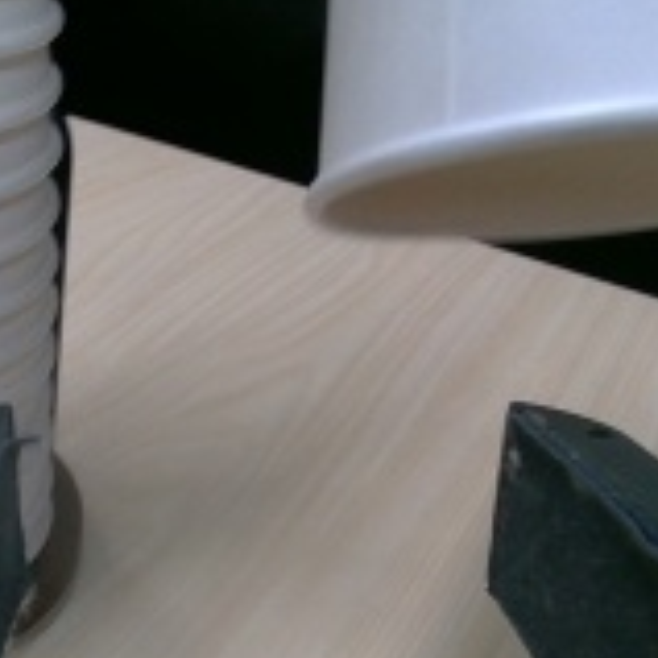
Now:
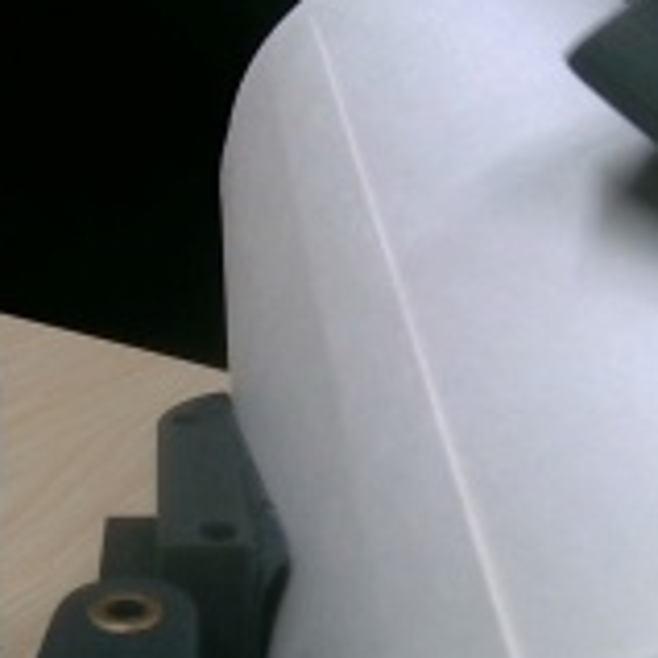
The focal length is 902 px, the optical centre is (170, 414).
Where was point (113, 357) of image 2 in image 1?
[146, 151]
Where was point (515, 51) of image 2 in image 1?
out of view
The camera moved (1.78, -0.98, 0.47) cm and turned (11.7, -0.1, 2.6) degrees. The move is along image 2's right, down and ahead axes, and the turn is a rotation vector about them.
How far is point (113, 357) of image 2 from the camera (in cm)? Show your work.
Same point in image 1: (146, 151)
Lens distortion: small
Without the rotation = (146, 151) rotated by (-11.7, 0.1, -2.6) degrees = (141, 343)
Shift in x = 141 - 113 = 28 px
Pixels from centre = 141 - 170 = -29 px
Depth = (focal length · move right - pixels from centre · move ahead) / shift = (902 · 1.78 - (-29) · 0.47) / 28 = (1605.56 - (-13.63)) / 28 = 1619.19 / 28 = 57.8 cm
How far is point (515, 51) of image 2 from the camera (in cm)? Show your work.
Same point in image 1: out of view, so can't triangulate
Estimated depth ≈ 9.7 cm
